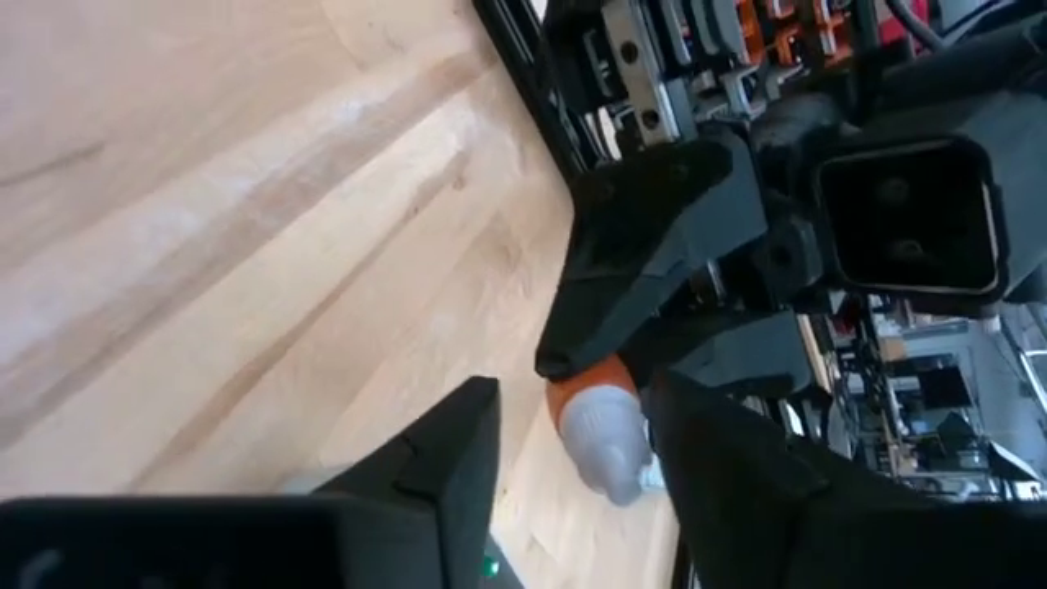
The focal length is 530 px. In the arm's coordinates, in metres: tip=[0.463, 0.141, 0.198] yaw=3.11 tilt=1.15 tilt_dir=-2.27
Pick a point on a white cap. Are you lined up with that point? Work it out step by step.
White cap: pixel (606, 445)
Going straight down, the gripper lands at: (161, 461)
Gap right in the image ≈ 0.006 m
Gap up in the image ≈ -0.012 m (measured in the arm's xy plane; from this camera angle, the point appears above the landing spot)
Image right, in the arm's axes = (cos(yaw), sin(yaw)) = (cos(3.11), sin(3.11)) = (-1.000, 0.032)
Image up, in the arm's axes = (-sin(yaw), cos(yaw)) = (-0.032, -1.000)
Move = gap right · image right + gap up · image up = 0.006 · (-1.000, 0.032) + (-0.012) · (-0.032, -1.000) = (-0.006, 0.012) m
Target = tip + move = (0.463, 0.141) + (-0.006, 0.012) = (0.457, 0.153) m
Length of the move = √((-0.006)² + 0.012²) = 0.013 m
Lined up (within 0.02 m)? 0.013 < 0.02, so yes
